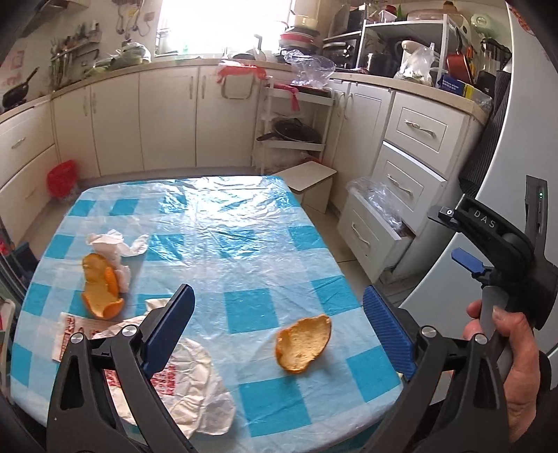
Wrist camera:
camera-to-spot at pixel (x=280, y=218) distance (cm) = 37
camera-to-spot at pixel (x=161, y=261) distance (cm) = 26
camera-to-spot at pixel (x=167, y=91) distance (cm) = 93
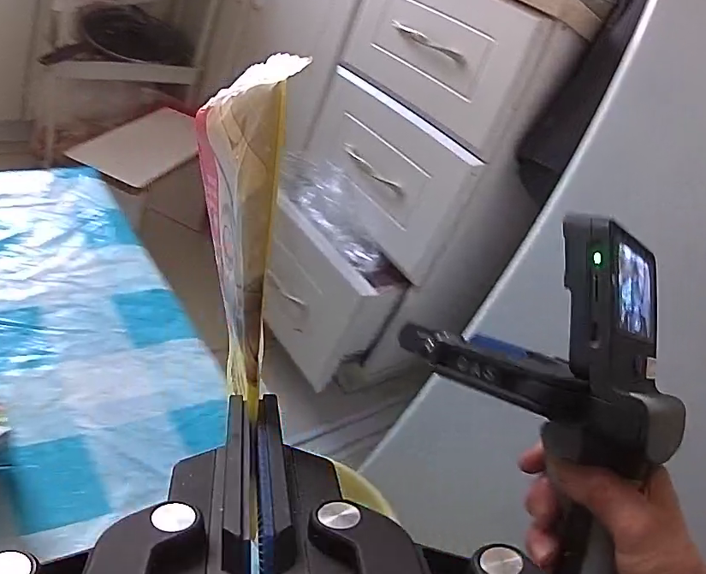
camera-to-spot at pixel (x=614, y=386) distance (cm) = 21
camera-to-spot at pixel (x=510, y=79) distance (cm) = 64
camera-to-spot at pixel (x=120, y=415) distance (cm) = 29
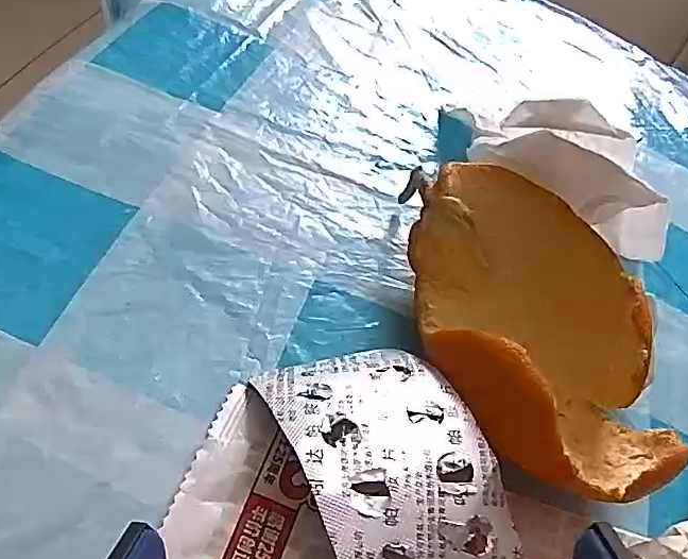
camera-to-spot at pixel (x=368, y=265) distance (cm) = 19
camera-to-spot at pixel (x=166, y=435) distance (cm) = 14
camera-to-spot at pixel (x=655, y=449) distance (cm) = 15
